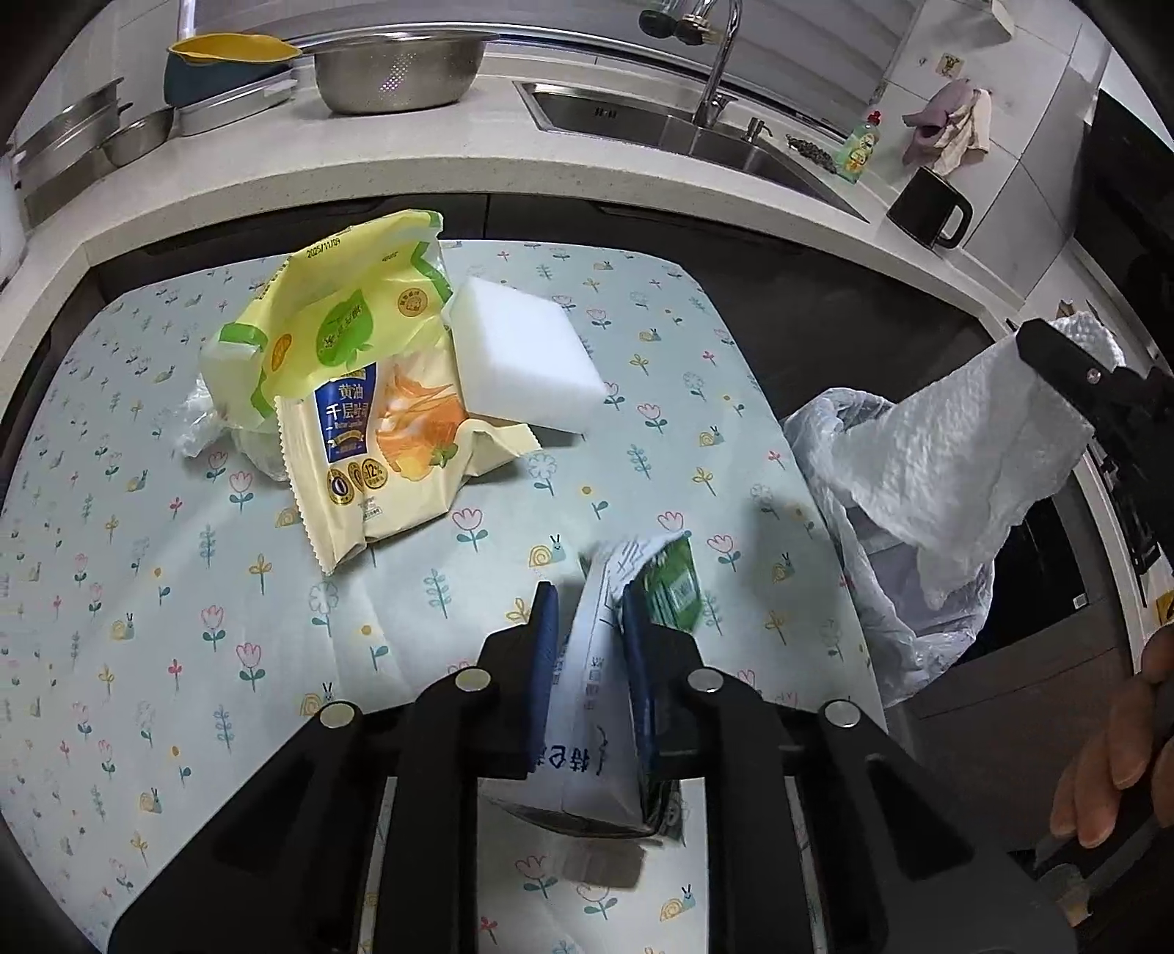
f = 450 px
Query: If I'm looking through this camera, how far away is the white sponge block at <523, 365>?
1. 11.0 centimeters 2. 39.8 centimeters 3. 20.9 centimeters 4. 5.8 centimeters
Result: 3
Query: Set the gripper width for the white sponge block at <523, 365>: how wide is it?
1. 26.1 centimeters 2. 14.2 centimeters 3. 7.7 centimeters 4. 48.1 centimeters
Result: 3
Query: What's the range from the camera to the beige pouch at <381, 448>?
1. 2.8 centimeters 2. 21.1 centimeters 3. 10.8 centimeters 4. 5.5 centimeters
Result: 2
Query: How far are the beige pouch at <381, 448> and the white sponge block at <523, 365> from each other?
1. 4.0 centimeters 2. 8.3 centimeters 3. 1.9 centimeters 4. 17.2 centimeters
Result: 2
